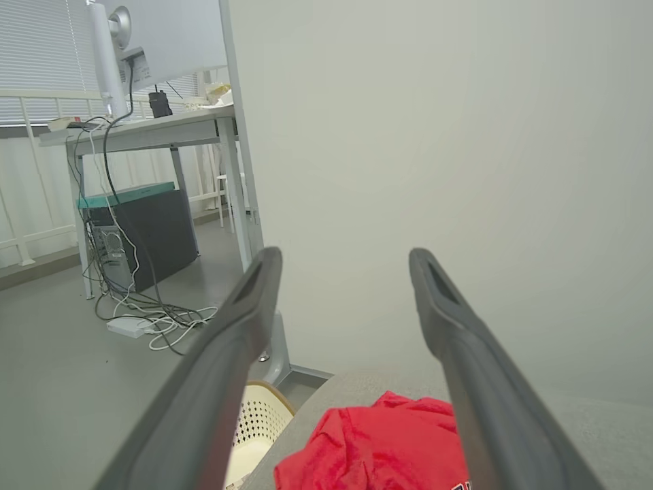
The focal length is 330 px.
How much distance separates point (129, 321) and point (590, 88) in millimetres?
1676

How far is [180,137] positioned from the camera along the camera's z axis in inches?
44.22

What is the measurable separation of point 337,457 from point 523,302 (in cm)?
48.1

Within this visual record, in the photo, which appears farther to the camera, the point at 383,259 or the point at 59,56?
the point at 59,56

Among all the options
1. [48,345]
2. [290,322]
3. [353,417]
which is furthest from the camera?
[48,345]

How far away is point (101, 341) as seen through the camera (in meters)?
1.37

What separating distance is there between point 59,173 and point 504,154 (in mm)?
2831

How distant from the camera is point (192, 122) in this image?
104.0cm

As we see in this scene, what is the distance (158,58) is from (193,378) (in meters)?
1.33

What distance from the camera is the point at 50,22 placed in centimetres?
219.0

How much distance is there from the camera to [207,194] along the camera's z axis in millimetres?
3624

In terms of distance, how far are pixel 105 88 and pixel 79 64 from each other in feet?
5.56

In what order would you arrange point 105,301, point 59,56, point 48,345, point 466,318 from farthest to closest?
1. point 59,56
2. point 105,301
3. point 48,345
4. point 466,318

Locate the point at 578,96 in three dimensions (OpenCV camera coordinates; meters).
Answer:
(0.386, -0.227, 0.460)

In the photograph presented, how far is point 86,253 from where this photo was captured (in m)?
1.75

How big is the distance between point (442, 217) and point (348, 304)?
1.018ft

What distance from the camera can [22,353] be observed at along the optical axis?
53.80 inches

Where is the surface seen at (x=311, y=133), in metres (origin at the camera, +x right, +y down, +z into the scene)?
(-0.030, -0.238, 0.706)

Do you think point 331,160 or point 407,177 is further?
point 331,160

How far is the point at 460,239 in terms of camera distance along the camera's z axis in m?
0.61

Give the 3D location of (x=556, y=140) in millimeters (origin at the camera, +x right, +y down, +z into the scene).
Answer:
(369, -168, 491)

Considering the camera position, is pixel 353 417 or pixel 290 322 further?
pixel 290 322

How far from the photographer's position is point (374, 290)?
2.441 feet
